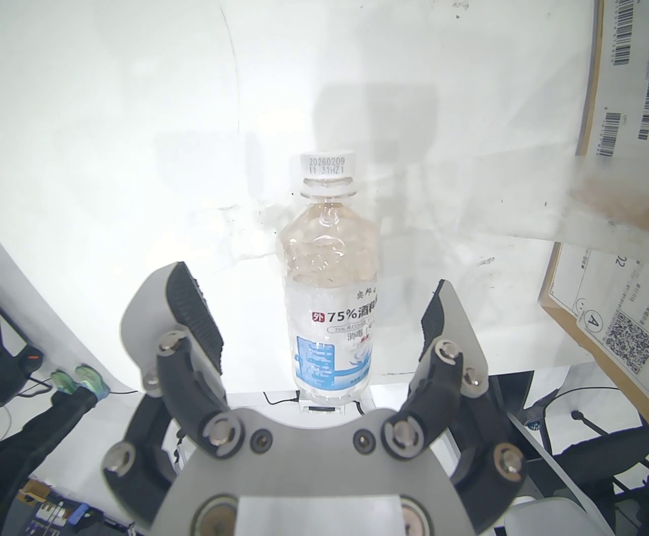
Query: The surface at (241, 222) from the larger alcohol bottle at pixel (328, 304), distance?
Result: about 0.097 m
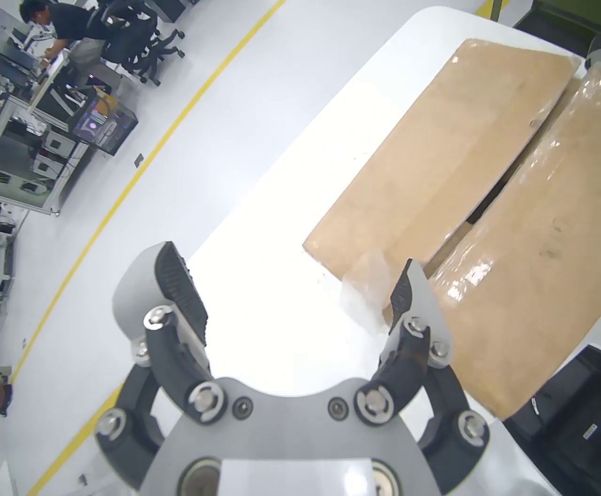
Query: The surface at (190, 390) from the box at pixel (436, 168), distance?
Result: about 0.265 m
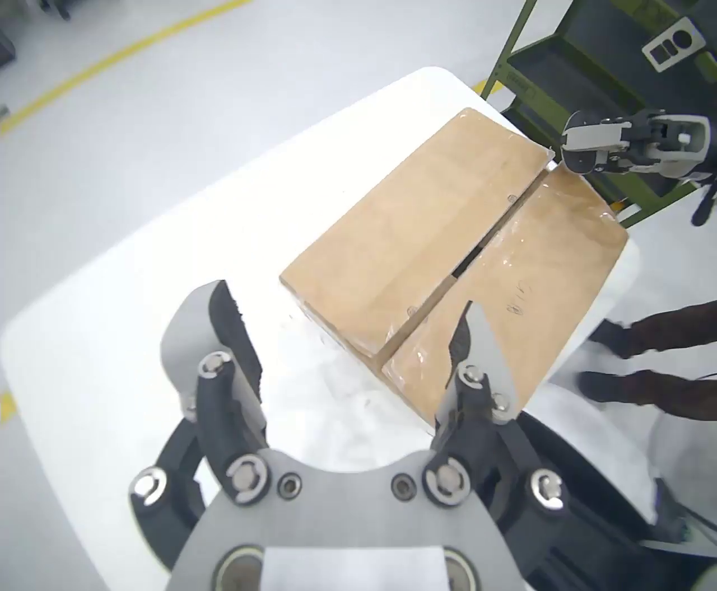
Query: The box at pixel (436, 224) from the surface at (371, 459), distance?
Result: about 0.317 m
